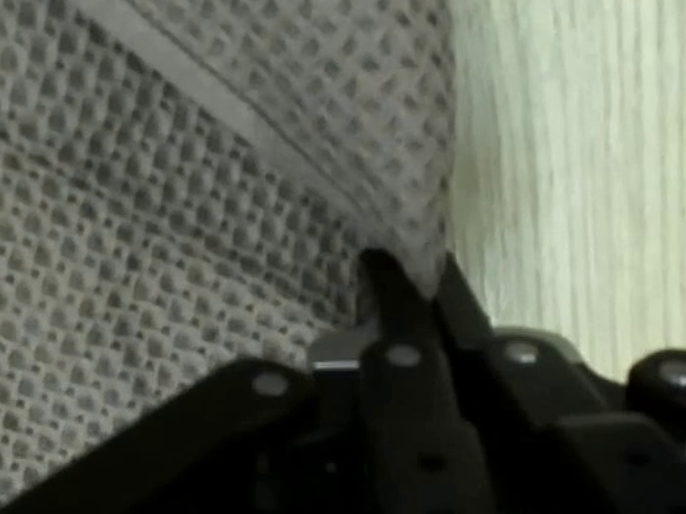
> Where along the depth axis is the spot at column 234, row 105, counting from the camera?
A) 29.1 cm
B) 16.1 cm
B
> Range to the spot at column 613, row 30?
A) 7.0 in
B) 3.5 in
A
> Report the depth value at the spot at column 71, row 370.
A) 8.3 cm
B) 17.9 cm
B
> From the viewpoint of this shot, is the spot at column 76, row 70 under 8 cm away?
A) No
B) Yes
A
